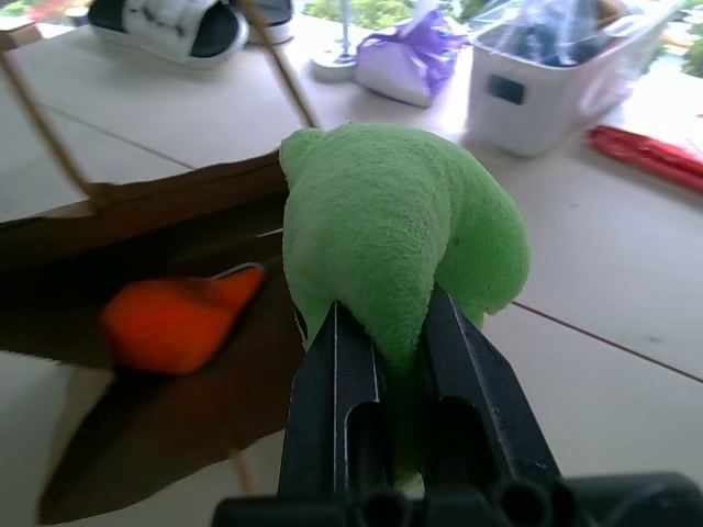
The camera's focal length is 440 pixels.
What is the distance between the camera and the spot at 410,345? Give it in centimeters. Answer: The depth is 6.8cm.
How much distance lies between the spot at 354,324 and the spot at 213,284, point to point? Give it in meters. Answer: approx 0.211m
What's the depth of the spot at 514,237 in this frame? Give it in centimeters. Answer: I'd say 11.0cm.
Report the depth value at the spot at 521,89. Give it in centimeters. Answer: Roughly 36.1cm from the viewpoint.
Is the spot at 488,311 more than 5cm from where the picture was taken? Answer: yes
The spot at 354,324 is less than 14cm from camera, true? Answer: yes
